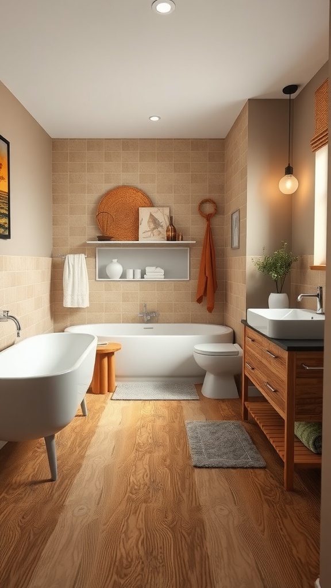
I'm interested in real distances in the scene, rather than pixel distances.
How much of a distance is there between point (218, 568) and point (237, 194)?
3.47 meters

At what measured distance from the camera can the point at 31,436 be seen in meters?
2.50

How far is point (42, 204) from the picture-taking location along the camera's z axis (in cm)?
488

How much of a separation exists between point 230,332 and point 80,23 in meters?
3.12

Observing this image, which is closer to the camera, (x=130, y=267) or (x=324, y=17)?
(x=324, y=17)

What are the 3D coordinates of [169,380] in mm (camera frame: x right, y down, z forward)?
(45, 903, 4777)

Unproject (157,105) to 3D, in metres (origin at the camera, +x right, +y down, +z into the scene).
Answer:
(-0.08, -1.72, 4.18)

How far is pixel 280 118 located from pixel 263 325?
2.14 metres

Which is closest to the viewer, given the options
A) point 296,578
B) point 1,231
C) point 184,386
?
point 296,578

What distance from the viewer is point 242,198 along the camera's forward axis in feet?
14.2

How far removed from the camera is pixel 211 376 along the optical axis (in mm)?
4359

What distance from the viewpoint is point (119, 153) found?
531cm

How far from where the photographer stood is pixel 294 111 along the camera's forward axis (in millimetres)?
4039

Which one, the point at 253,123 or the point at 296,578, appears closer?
the point at 296,578

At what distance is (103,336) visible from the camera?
464cm

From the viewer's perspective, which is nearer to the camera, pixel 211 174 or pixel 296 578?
pixel 296 578

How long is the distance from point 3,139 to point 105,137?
190 cm

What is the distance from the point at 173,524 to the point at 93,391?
2.39m

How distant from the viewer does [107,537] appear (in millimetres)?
2078

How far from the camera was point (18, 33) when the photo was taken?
2.86 m

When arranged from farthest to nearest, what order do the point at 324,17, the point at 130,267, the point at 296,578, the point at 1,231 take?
the point at 130,267
the point at 1,231
the point at 324,17
the point at 296,578

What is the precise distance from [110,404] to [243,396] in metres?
1.23

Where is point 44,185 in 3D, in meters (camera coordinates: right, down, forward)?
(-1.31, -1.18, 4.95)
